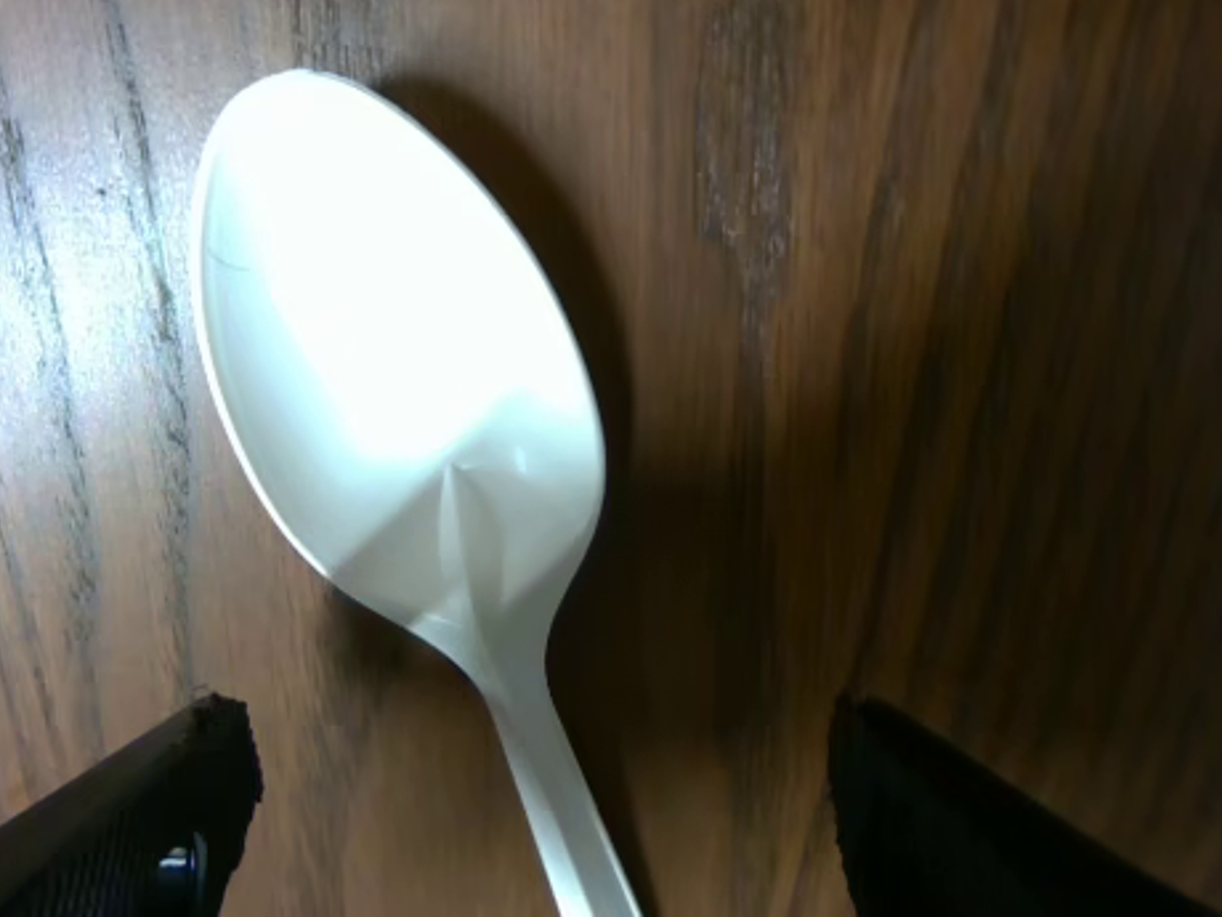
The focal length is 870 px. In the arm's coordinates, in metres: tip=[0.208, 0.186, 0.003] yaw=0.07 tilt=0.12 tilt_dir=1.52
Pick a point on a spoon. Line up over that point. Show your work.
Spoon: at (394, 368)
Going straight down, the gripper lands at: (528, 677)
Gap right in the picture ~ -0.015 m
Gap up in the picture ~ 0.038 m
Picture right, in the arm's axes = (cos(yaw), sin(yaw)) = (cos(0.07), sin(0.07)) = (0.998, 0.070)
Picture up, in the arm's axes = (-sin(yaw), cos(yaw)) = (-0.070, 0.998)
Move = gap right * picture right + gap up * picture up = -0.015 * (0.998, 0.070) + 0.038 * (-0.070, 0.998) = (-0.018, 0.037) m
Target = tip + move = (0.208, 0.186) + (-0.018, 0.037) = (0.190, 0.223) m
Distance to move = sqrt((-0.018)**2 + 0.037**2) = 0.041 m
Lined up before moving (within 0.02 m)? 0.041 >= 0.02, so no
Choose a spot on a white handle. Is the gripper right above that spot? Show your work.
White handle: at (583, 865)
Going straight down, the gripper lands at: (528, 677)
Gap right in the picture ~ 0.009 m
Gap up in the picture ~ -0.035 m
Picture right, in the arm's axes = (cos(yaw), sin(yaw)) = (cos(0.07), sin(0.07)) = (0.998, 0.070)
Picture up, in the arm's axes = (-sin(yaw), cos(yaw)) = (-0.070, 0.998)
Move = gap right * picture right + gap up * picture up = 0.009 * (0.998, 0.070) + (-0.035) * (-0.070, 0.998) = (0.011, -0.034) m
Target = tip + move = (0.208, 0.186) + (0.011, -0.034) = (0.219, 0.152) m
Distance to move = sqrt(0.011**2 + (-0.034)**2) = 0.036 m
Lined up (within 0.02 m)? 0.036 >= 0.02, so no
